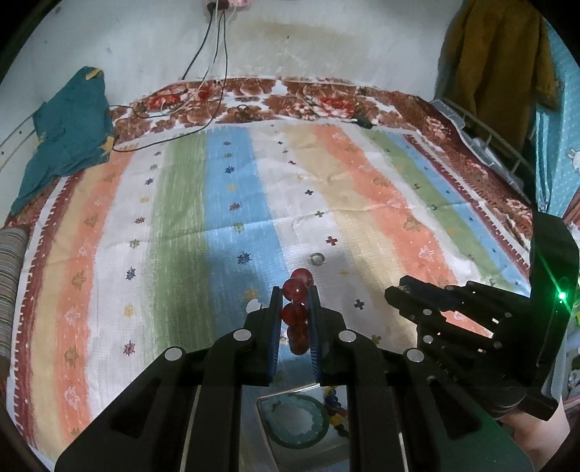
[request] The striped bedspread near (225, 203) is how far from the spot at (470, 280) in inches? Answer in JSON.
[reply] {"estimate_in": 20.2}
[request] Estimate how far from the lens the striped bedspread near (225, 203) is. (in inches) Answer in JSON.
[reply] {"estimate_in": 15.5}
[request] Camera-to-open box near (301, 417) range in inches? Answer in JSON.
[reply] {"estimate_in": 7.7}
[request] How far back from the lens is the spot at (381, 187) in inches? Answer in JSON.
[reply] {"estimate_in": 18.9}
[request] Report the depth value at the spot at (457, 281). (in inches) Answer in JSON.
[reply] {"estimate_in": 13.6}
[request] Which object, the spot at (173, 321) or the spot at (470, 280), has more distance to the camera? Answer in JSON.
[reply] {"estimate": "spot at (470, 280)"}
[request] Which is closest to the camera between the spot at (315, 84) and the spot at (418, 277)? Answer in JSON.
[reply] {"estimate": "spot at (418, 277)"}
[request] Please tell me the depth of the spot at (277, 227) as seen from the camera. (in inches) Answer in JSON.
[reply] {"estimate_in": 14.6}
